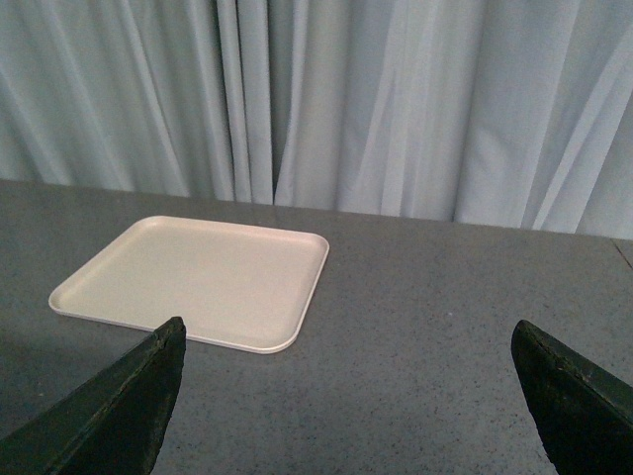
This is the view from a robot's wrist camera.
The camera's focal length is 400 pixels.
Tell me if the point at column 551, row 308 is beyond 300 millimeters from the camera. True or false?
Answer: true
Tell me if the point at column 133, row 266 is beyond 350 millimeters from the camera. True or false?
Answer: true
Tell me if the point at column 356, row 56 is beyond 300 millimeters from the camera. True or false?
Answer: true
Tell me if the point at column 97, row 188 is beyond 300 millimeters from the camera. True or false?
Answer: true
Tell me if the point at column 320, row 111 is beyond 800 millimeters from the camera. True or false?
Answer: false
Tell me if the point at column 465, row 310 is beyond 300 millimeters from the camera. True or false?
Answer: true
